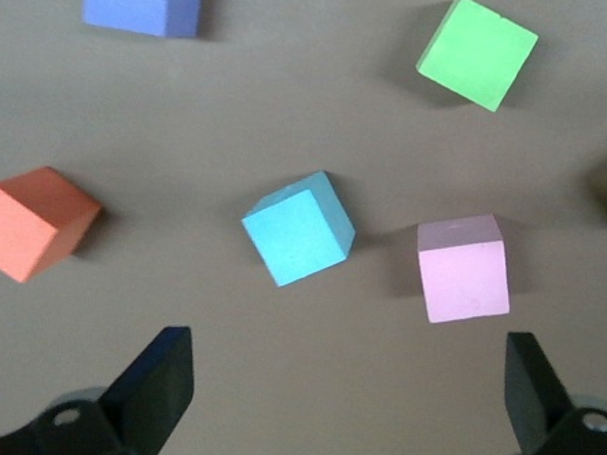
Turn this picture through a full turn: is the pink block at (462,268) then on the left or right of it?
[a] left [b] right
[b]
From the camera's view, would pushing the light blue block at (298,227) on its left side make it slide toward the pink block at (462,268)?
[a] yes [b] no
[a]
Would pushing the light blue block at (298,227) toward the gripper mean moving it leftward in the camera's view?
[a] yes [b] no
[b]
